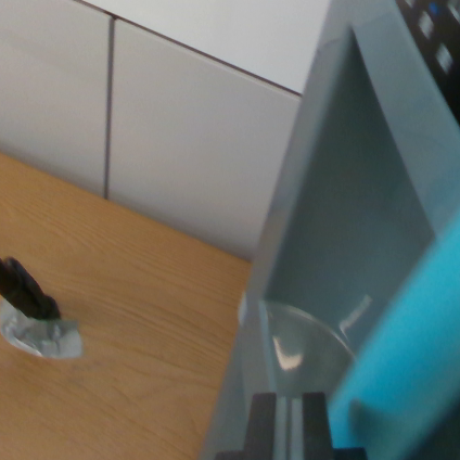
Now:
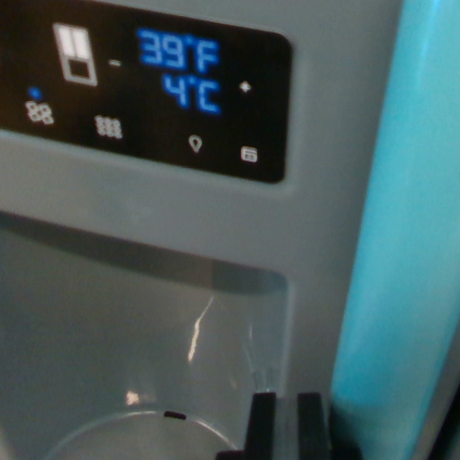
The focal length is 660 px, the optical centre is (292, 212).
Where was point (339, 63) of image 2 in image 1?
out of view
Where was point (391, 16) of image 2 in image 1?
out of view
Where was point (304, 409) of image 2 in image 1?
on the gripper
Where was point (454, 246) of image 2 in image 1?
out of view
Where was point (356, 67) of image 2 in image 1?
out of view
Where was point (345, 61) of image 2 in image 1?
out of view
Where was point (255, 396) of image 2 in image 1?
on the gripper
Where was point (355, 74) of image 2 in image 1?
out of view
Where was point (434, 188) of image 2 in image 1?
out of view
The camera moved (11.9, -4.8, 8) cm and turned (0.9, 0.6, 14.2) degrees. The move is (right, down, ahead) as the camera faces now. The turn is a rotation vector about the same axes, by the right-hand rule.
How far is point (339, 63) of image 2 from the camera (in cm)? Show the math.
Same point in image 1: out of view, so can't triangulate
Depth by eye: about 13.3 cm
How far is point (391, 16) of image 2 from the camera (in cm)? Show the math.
Same point in image 1: out of view, so can't triangulate
Depth by eye: about 12.6 cm
